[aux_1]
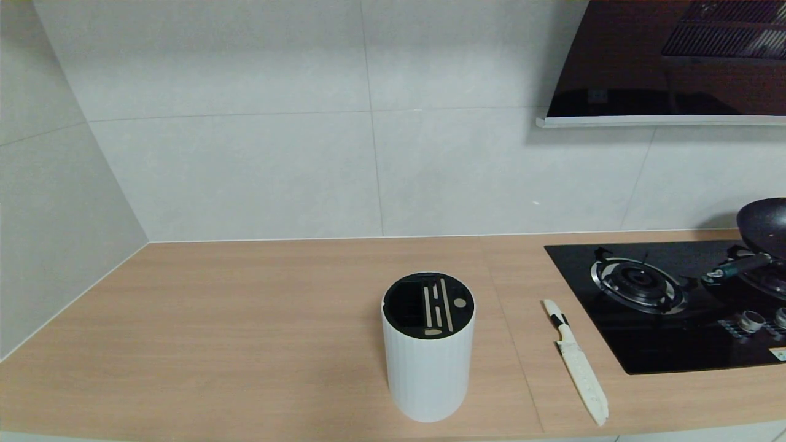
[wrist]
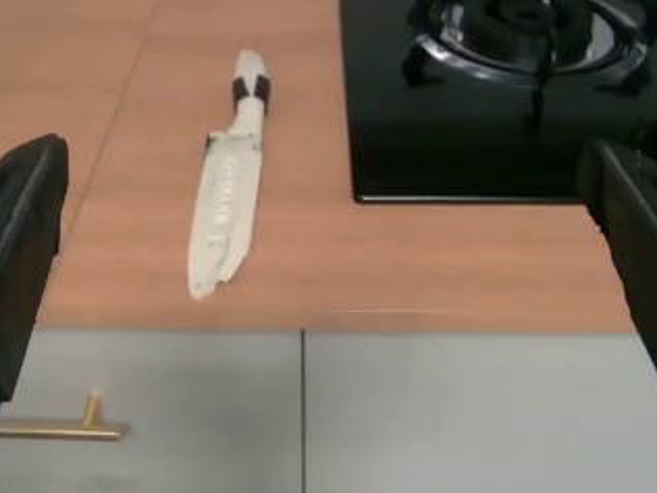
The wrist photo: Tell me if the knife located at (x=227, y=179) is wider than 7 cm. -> No.
